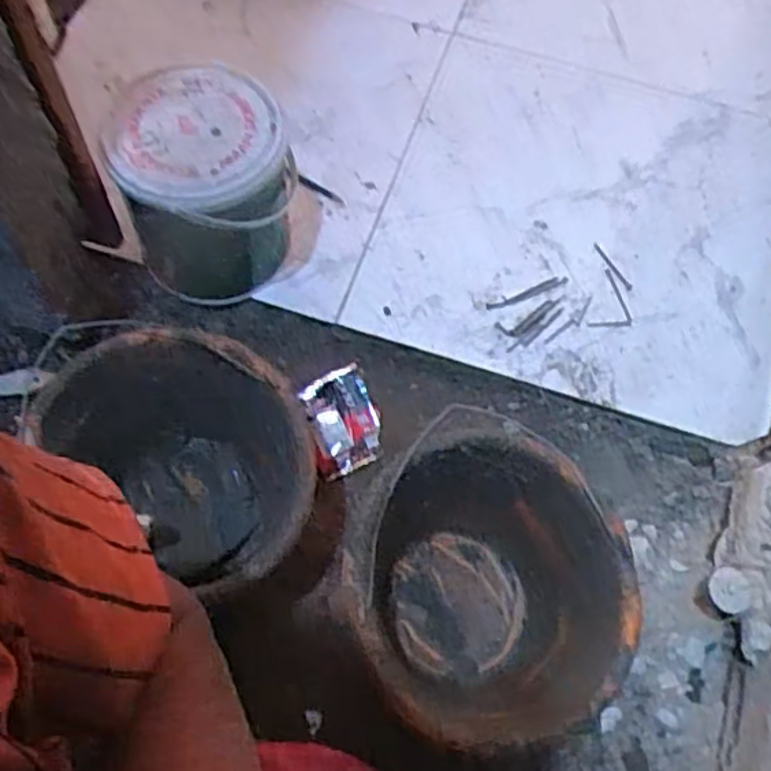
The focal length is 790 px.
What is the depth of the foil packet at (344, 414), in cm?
87.7
